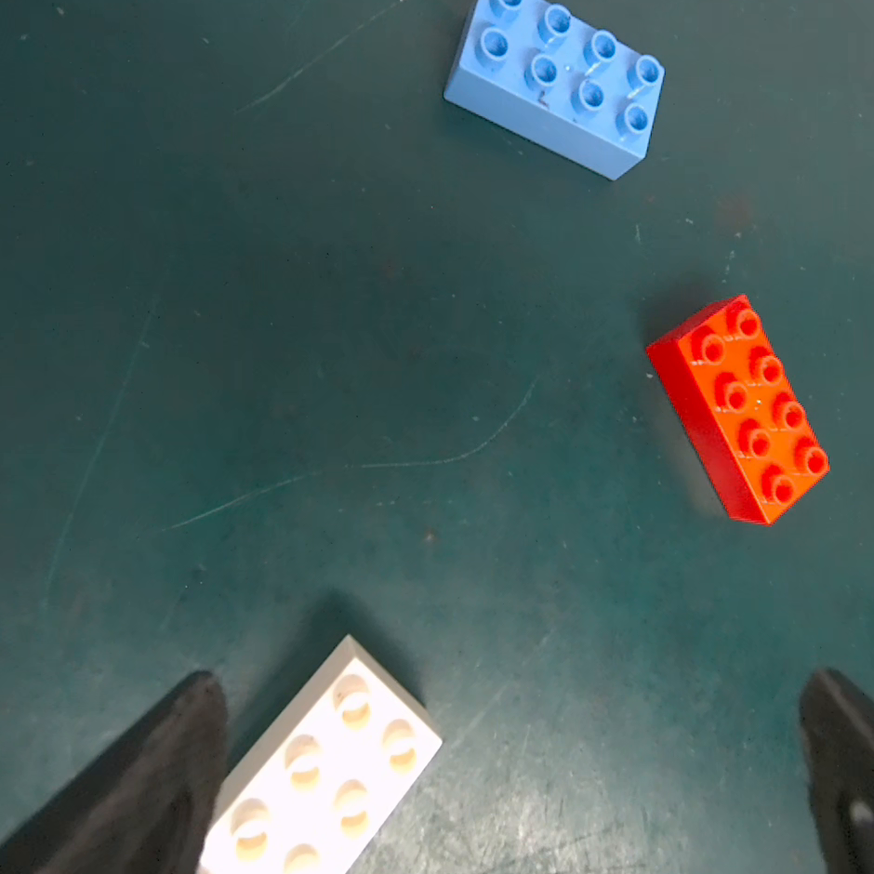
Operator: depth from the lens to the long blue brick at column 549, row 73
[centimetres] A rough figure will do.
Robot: 18cm
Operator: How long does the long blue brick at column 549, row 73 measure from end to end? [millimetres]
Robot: 62mm
